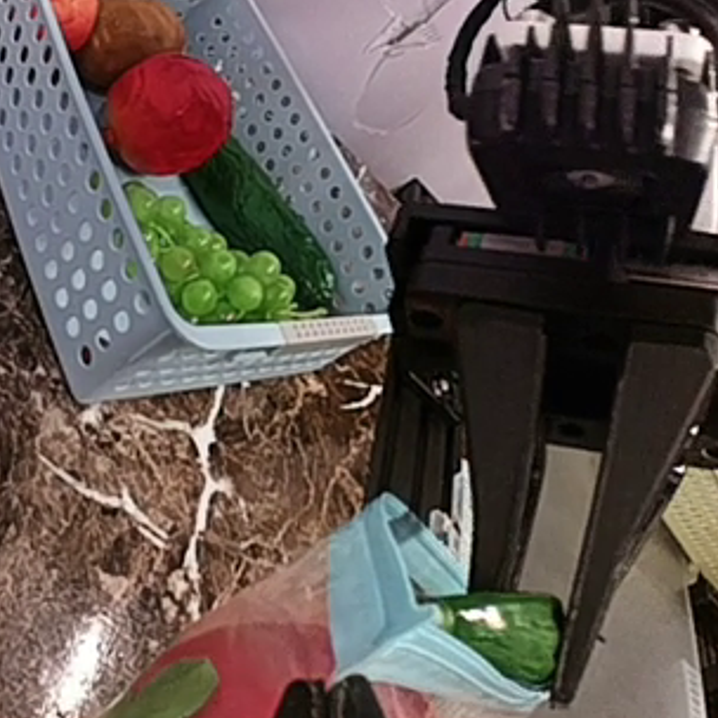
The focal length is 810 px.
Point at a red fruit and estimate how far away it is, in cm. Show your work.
Position in the image: (171, 105)
Opposite edges: (107, 114), (230, 114)
Apparent size = 230 − 107 = 123 px
Actual size ≈ 6.9 cm
Depth = focal length × actual size / apparent size = 810 × 6.9 / 123 = 45.4 cm
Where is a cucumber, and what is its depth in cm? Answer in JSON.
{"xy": [511, 629], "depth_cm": 13.8}
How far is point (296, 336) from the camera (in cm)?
35.8
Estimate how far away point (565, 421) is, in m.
0.180
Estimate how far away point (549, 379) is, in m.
0.175
